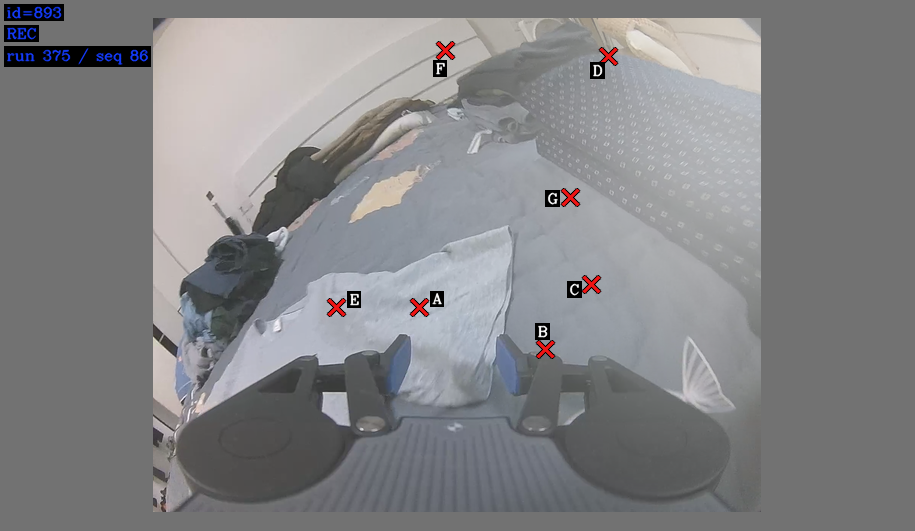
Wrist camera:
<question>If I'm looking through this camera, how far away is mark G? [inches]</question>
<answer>10.5 in.</answer>
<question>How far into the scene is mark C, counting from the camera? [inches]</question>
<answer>7.5 in.</answer>
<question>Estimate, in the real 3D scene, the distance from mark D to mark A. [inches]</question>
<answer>14.7 in.</answer>
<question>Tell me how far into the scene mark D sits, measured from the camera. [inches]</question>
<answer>9.0 in.</answer>
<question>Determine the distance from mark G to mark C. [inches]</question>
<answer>4.6 in.</answer>
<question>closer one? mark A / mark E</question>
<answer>Mark A.</answer>
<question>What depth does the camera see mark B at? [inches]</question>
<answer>7.0 in.</answer>
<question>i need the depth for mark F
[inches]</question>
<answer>47.6 in.</answer>
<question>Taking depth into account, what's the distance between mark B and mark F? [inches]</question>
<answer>65.1 in.</answer>
